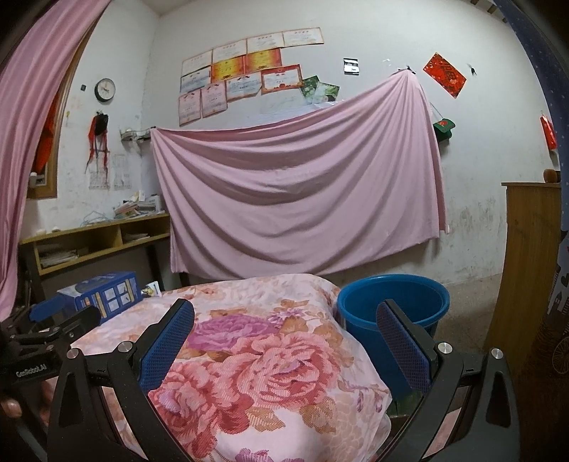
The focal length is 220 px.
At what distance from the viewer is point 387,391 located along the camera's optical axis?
0.201m

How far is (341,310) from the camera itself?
41.3 centimetres

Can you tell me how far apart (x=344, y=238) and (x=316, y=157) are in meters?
0.496

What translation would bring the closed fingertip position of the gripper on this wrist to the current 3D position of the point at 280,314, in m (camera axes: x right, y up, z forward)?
(-0.004, -0.093, 0.217)

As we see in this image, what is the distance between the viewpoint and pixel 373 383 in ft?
0.695

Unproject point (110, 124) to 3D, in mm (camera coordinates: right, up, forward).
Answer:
(-1245, 811, 1051)

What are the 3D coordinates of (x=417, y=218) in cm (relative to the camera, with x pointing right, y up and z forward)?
(79.6, 10.6, 110.4)

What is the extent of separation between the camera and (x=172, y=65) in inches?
49.71

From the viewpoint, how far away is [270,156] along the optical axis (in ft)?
4.005

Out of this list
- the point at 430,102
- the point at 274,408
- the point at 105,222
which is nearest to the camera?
the point at 274,408

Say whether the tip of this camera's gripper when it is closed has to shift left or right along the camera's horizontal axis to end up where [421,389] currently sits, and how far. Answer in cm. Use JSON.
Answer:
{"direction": "right", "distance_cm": 5.0}

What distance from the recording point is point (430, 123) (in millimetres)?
980

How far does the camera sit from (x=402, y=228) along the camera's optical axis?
113.1cm

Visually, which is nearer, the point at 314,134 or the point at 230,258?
the point at 314,134

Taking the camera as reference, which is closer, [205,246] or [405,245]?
[405,245]

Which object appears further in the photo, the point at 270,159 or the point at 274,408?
the point at 270,159

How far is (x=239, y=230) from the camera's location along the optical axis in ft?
4.212

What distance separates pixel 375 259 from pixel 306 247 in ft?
1.357

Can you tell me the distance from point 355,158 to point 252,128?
639 millimetres

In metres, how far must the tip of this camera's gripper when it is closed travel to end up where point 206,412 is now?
0.133

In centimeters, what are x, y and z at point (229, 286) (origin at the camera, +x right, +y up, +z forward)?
(-13.1, -12.4, 52.8)

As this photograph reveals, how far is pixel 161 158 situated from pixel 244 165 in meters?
0.617

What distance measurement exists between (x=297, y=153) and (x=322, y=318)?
1061 millimetres

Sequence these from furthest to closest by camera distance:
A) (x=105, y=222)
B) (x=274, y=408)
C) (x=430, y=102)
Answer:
1. (x=430, y=102)
2. (x=105, y=222)
3. (x=274, y=408)

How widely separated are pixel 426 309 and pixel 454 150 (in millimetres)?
1258

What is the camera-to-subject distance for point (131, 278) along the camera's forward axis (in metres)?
0.410

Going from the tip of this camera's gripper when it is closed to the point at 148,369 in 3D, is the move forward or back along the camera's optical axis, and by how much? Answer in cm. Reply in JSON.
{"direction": "back", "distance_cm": 7.2}
